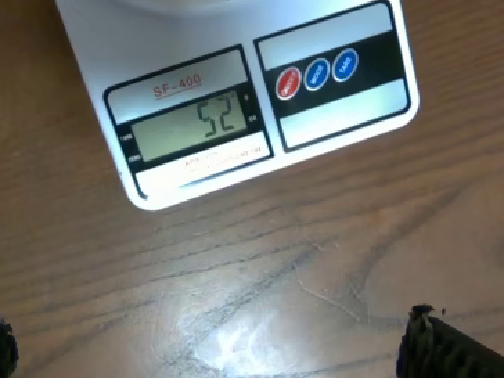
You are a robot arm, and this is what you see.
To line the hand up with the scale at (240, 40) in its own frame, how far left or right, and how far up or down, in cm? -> right 1.4, up 4.1
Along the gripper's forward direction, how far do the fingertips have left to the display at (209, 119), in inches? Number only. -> 5.2
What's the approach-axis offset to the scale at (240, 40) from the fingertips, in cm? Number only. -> 14.2
